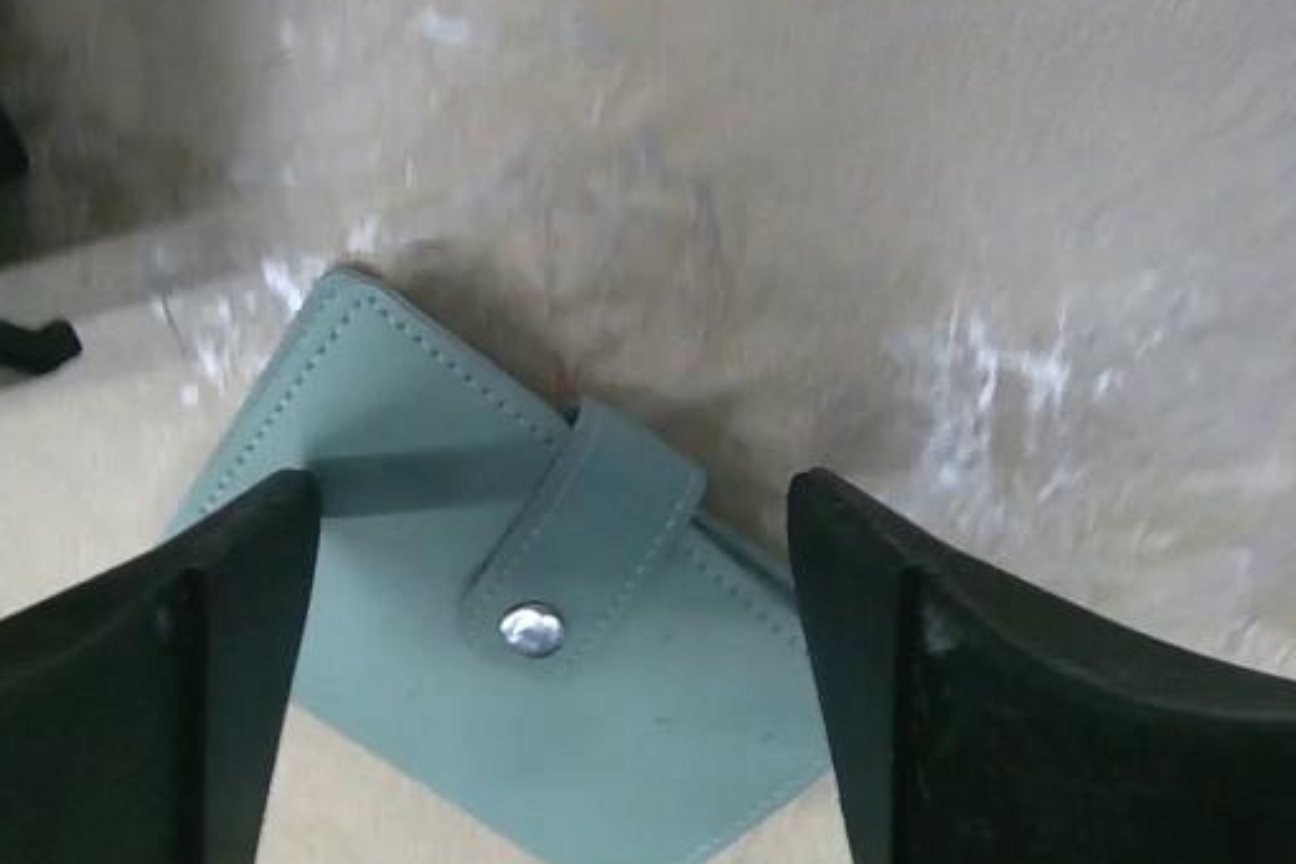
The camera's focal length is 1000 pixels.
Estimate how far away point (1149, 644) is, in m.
0.083
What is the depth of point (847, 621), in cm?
12.3
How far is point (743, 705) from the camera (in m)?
0.153
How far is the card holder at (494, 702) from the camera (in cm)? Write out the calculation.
Real size ≈ 10.6 cm
Opposite edges: (235, 422), (814, 781)
Size in pixels = √((814 - 235)² + (781 - 422)²) = 681 px
Depth = focal length · real size / size in pixels = 1000 · 10.6 / 681 = 15.6 cm
